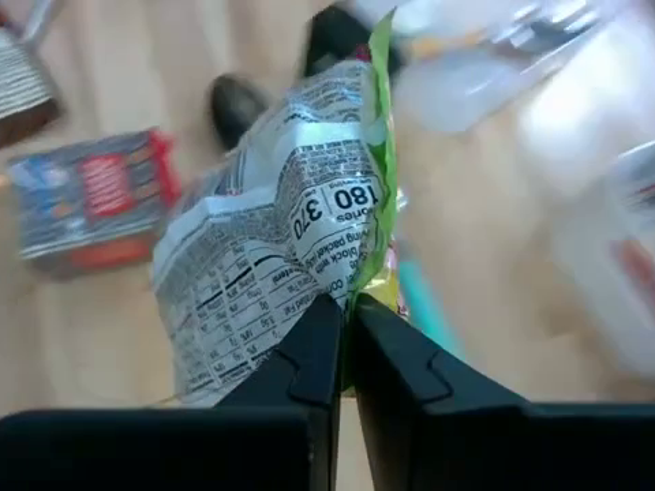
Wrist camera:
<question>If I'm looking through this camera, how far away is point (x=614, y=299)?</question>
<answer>27.9 cm</answer>
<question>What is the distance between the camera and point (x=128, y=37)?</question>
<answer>32.4 cm</answer>
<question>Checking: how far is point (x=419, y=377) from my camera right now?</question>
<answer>6.6 cm</answer>
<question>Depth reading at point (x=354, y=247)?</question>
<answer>10.2 cm</answer>
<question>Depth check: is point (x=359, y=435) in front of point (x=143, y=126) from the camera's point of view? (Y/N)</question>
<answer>Y</answer>
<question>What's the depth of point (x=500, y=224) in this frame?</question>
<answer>31.6 cm</answer>
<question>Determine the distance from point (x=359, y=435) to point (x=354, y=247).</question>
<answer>18.1 cm</answer>
